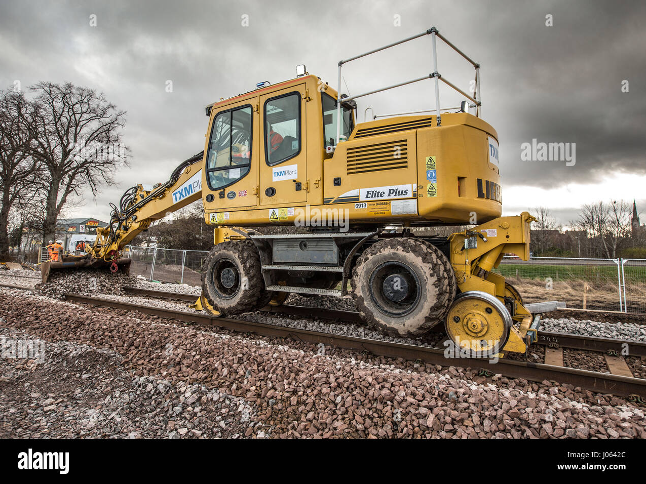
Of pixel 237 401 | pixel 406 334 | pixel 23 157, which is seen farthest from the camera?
pixel 23 157

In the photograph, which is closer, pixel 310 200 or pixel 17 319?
pixel 310 200

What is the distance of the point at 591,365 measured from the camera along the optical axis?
4.70m

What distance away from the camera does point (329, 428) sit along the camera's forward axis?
9.75ft

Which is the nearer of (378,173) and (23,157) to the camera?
(378,173)

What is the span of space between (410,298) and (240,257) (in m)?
2.94

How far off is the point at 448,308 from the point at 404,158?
6.47 feet

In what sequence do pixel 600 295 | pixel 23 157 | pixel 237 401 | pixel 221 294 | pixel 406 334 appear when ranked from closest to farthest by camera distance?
pixel 237 401, pixel 406 334, pixel 221 294, pixel 600 295, pixel 23 157

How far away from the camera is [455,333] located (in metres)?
4.50

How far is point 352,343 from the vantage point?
5.01m

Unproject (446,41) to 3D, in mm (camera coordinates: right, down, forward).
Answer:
(1612, -2621, 4622)

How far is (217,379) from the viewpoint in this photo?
3975 mm

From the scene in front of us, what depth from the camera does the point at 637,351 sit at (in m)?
4.97

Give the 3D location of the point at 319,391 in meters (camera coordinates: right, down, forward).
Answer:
(-0.03, 1.48, 3.49)

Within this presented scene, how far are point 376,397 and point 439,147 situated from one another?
116 inches

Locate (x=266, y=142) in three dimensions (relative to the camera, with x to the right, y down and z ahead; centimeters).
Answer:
(-93, -165, 586)

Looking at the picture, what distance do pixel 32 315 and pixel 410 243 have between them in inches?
296

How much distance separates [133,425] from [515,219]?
4.86m

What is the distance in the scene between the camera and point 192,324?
674 cm

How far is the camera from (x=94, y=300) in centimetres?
875

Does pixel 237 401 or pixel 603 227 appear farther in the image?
pixel 603 227

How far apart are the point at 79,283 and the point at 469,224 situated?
10.4 metres

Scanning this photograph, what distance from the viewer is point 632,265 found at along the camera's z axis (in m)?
9.37
